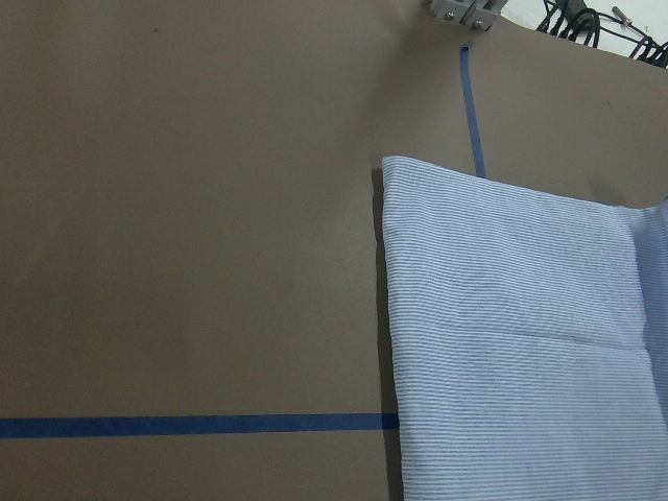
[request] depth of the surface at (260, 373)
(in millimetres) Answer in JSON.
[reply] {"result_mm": 301}
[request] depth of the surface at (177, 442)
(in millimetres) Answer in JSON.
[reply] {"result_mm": 274}
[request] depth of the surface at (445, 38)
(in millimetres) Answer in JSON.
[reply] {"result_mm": 472}
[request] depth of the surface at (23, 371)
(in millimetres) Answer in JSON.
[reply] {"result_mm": 261}
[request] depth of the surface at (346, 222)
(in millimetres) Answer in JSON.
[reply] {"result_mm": 361}
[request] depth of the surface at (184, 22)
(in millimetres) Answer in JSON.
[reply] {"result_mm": 378}
